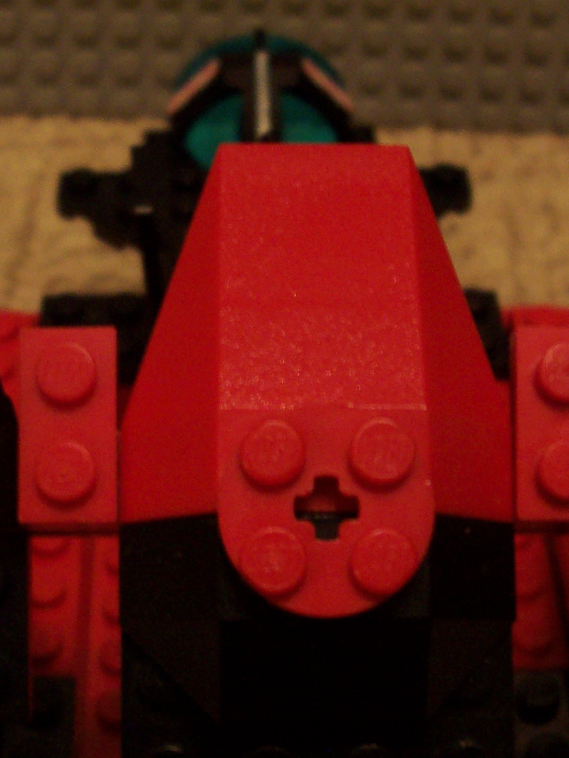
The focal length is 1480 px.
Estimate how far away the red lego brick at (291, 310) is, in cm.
11.8
